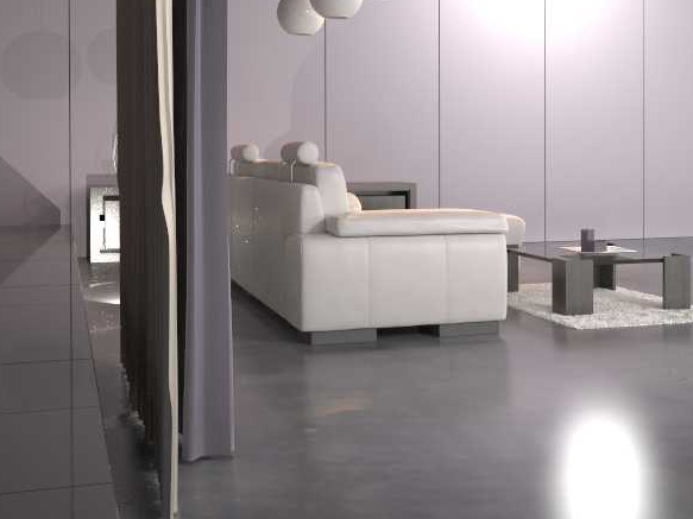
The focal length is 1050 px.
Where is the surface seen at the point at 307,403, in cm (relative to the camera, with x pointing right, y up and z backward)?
(-12, -46, -346)

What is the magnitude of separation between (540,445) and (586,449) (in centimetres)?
13

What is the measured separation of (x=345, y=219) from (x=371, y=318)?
0.44 m

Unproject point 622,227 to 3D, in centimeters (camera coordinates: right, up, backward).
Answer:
(252, 29, -947)

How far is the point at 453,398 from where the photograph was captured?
348cm

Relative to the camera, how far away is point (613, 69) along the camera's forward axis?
9.31 m

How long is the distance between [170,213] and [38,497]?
791 mm

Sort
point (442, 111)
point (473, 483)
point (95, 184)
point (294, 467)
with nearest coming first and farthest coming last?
1. point (473, 483)
2. point (294, 467)
3. point (95, 184)
4. point (442, 111)

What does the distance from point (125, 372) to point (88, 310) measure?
1639 mm

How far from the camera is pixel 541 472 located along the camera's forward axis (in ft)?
8.79

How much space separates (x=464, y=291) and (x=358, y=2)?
78.9 inches

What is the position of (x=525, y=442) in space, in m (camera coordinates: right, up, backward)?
(0.50, -0.51, -2.95)

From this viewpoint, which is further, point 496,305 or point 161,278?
point 496,305

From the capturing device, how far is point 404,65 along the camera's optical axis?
28.9 ft

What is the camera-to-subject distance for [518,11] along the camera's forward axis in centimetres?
902

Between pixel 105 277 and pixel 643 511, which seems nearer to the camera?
pixel 643 511

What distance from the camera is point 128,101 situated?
11.6 feet

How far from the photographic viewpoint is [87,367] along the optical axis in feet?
8.44

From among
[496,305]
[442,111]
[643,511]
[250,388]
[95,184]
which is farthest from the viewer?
[442,111]

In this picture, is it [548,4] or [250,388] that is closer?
[250,388]

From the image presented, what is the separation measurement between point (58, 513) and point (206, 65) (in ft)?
4.73

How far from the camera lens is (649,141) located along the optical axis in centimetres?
947

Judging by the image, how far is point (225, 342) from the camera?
9.22ft
